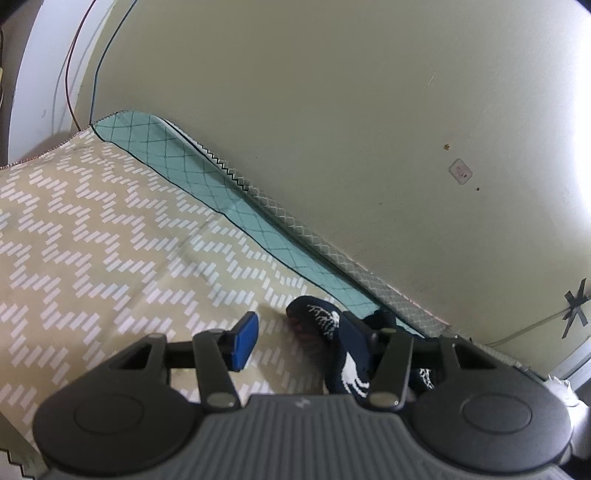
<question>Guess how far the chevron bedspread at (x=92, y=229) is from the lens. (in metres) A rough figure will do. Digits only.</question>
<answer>0.16</answer>
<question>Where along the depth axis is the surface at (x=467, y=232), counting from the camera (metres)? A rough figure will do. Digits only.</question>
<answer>0.35</answer>
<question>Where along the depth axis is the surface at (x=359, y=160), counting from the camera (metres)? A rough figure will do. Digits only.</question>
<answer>0.31</answer>
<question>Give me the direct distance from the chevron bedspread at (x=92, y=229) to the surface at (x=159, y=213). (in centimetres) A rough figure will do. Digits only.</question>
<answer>7</answer>
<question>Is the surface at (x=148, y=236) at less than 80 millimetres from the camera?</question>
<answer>No.</answer>
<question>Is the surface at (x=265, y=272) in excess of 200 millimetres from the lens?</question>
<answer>Yes.</answer>
